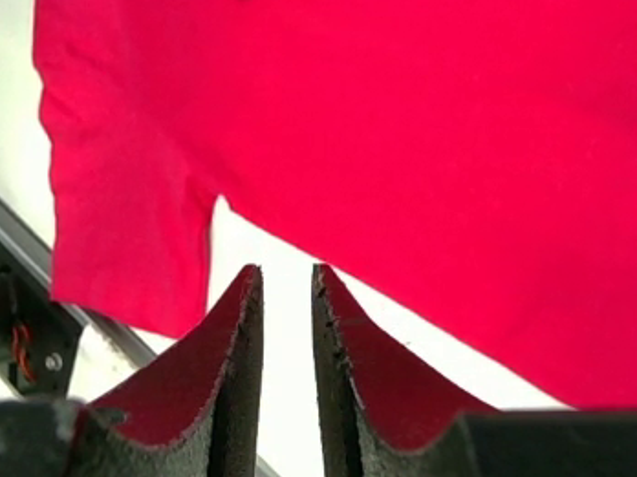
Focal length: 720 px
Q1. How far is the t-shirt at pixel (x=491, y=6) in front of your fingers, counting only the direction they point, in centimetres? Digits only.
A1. 19.4

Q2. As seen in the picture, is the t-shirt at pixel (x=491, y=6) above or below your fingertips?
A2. above

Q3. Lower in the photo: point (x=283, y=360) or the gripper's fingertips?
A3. point (x=283, y=360)

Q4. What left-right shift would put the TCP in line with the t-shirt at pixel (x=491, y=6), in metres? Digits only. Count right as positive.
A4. +0.092

